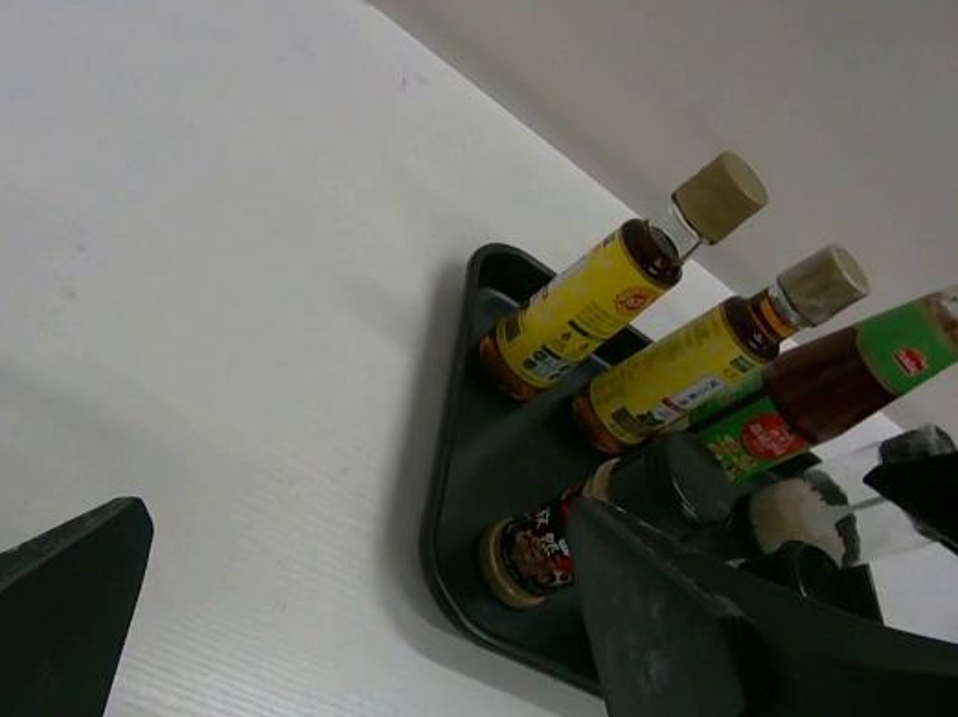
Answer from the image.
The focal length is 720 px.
| gripper opening for the yellow-labelled bottle at (585, 306) | 0.035 meters |
| the tray at (508, 453) camera depth | 0.369 meters |
| closer to camera (the yellow-labelled bottle at (585, 306) vs the black cap at (672, 484)) | The black cap |
| the yellow-labelled bottle at (585, 306) actual length | 0.150 meters |
| the yellow-labelled bottle at (585, 306) distance from the tray at (508, 453) | 0.083 meters |
